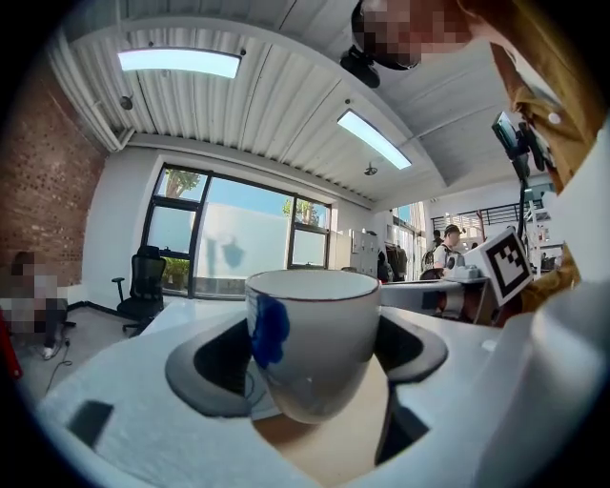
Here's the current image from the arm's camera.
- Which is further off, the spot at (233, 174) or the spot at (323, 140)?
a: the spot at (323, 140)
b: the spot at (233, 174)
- b
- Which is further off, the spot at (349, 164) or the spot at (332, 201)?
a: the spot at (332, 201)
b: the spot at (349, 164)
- a
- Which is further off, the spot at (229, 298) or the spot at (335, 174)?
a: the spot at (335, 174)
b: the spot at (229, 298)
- a
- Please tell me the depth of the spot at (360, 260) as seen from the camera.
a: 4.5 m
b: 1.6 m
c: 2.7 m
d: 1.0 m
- c
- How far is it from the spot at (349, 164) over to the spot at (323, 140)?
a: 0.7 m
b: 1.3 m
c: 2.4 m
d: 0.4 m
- a
